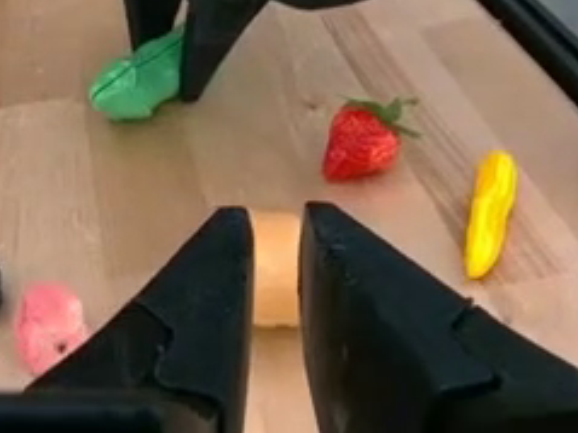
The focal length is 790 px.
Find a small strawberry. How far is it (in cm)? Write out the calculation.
Location: (368, 134)
Opposite edges: (368, 102), (368, 175)
Apparent size = 175 - 102 = 73 px
True size: about 3.1 cm
Depth = focal length * true size / apparent size = 790 * 3.1 / 73 = 33.5 cm
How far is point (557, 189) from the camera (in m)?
0.335
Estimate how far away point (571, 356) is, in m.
0.270
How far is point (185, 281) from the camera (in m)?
0.081
